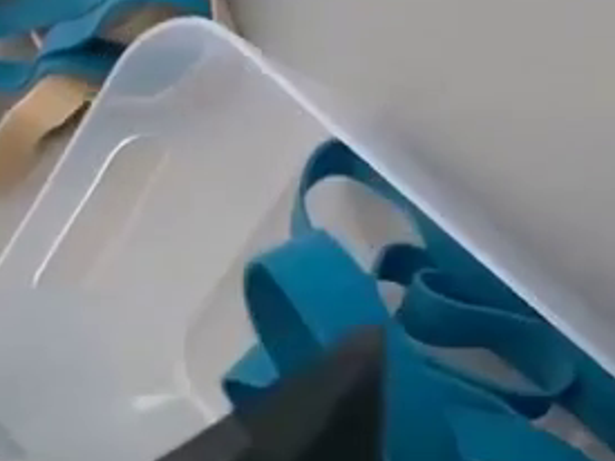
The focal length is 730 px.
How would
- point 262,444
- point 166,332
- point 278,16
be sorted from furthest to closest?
1. point 166,332
2. point 278,16
3. point 262,444

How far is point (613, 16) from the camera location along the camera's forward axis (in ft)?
0.67

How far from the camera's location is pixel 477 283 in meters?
0.20

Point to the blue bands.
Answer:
(399, 303)

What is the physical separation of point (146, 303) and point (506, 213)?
0.14 meters

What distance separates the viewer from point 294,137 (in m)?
0.26

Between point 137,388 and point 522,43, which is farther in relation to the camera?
point 137,388

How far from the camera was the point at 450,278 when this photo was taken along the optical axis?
0.677ft

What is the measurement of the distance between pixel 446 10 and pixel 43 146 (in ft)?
0.57

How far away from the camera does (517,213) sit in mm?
218

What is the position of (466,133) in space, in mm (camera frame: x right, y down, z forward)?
(51, -31, 227)

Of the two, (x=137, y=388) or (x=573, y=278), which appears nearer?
(x=573, y=278)

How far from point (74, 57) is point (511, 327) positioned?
0.18 m

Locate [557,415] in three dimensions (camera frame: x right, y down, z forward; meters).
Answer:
(0.070, 0.052, 0.194)

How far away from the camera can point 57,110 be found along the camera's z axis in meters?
0.29

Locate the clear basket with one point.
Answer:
(63, 303)

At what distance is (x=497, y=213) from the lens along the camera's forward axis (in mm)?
221

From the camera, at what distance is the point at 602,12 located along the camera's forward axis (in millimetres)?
206

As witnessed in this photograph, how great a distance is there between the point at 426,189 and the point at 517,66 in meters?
0.05
